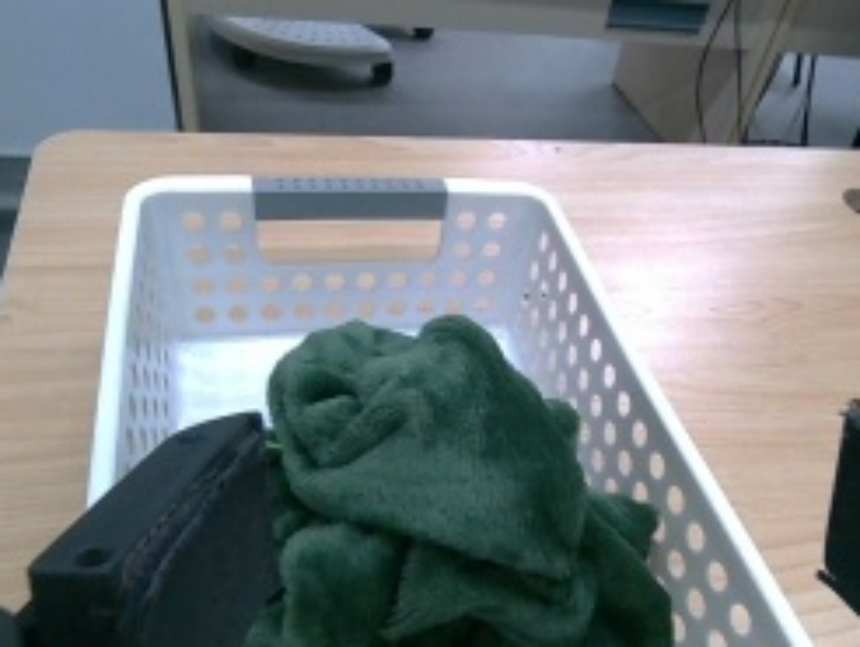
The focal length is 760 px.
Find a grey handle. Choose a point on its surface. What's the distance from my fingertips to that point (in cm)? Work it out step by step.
Where the fingertips would meet: at (537, 463), depth: about 11.4 cm
Grey handle: at (295, 197), depth: about 30.3 cm
Forward = object depth - fingertip depth = 30.3 - 11.4 = 18.9 cm
Right of the fingertips: about -8.0 cm
Down from the fingertips: about -9.4 cm
Total distance = sqrt(forward^2 + right^2 + down^2) = sqrt(18.9^2 + (-8.0)^2 + (-9.4)^2) = 22.6 cm
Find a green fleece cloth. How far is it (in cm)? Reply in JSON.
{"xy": [414, 473], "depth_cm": 19.9}
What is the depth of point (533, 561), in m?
0.194
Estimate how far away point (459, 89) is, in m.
1.951
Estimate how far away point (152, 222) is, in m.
0.289
